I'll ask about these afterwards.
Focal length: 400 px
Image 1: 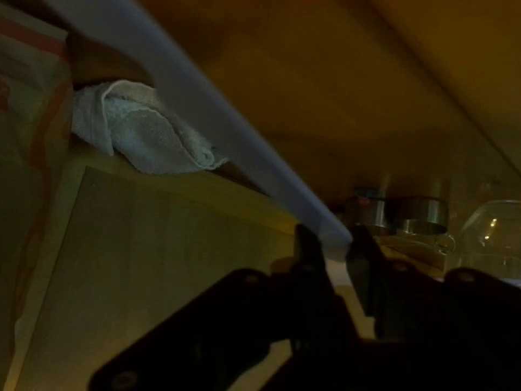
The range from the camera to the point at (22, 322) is 34 cm.
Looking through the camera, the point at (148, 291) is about 41 cm away.
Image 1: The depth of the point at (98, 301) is 38 cm.
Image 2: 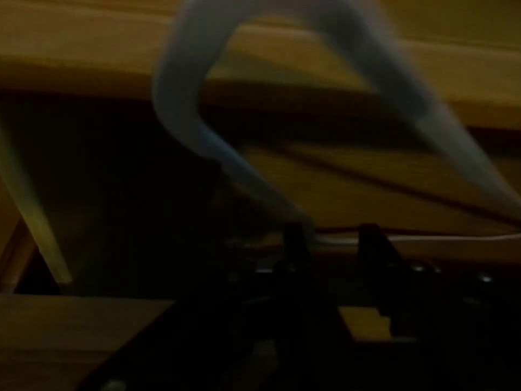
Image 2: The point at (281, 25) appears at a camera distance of 13 cm.
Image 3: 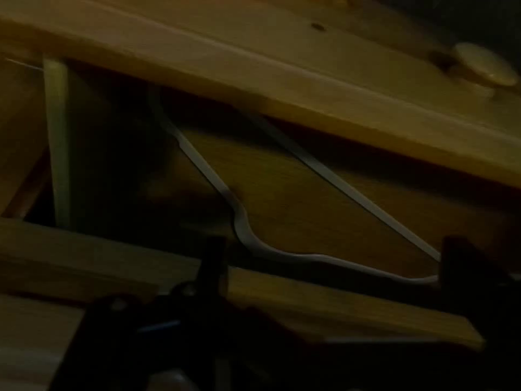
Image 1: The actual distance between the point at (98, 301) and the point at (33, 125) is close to 20 cm.
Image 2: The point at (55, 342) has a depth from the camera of 18 cm.
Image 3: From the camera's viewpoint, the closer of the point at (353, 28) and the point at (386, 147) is the point at (386, 147).
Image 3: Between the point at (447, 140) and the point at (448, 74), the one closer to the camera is the point at (447, 140).
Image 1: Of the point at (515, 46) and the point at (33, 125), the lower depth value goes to the point at (515, 46).
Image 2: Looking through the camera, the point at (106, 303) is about 20 cm away.
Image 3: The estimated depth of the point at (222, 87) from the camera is 19 cm.
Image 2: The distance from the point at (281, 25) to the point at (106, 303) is 16 cm.
